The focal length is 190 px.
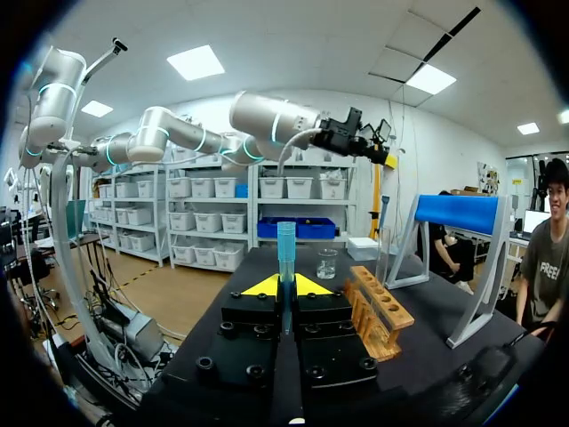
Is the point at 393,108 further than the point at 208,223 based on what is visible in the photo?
Yes

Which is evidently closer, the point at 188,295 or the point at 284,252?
the point at 284,252

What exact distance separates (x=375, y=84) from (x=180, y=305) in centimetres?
356.4

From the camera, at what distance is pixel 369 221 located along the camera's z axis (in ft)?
8.186

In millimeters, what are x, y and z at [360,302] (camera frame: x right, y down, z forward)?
(131, 169, 292)

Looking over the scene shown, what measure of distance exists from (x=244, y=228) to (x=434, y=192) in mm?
3031

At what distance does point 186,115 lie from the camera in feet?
8.273

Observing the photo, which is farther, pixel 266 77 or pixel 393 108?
pixel 393 108

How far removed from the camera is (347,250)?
0.837 metres

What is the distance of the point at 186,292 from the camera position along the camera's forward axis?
161.2cm

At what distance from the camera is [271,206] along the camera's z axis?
2.568 meters

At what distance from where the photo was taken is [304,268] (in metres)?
0.641

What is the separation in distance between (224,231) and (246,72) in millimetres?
2104

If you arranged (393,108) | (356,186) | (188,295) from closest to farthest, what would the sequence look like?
(188,295), (356,186), (393,108)

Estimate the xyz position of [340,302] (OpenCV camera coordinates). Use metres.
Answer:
(0.026, 0.046, 0.081)

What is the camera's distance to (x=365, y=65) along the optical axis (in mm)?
1672

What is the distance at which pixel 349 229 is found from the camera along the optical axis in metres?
2.355

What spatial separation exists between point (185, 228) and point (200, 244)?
1.123ft

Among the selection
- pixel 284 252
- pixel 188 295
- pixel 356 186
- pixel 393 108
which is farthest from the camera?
pixel 393 108

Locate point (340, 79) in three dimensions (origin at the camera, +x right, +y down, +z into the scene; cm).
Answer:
(72.0, -178.5, 208.6)

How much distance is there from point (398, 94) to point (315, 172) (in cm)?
191.7

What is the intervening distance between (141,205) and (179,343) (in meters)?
2.654

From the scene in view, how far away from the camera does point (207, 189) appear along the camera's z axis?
6.806ft
